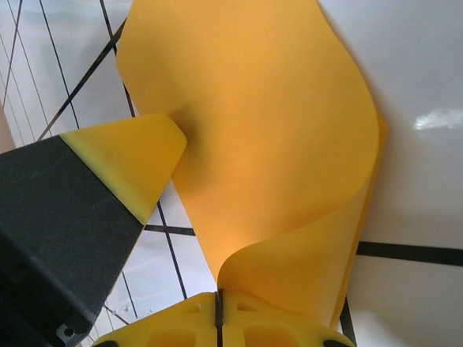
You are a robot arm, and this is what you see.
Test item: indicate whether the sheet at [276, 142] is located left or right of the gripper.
Right
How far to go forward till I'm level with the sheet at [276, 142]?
2.2 cm
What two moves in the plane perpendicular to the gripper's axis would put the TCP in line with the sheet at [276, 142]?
Right by 1.7 cm and up by 4.4 cm
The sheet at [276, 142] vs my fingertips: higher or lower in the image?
Higher
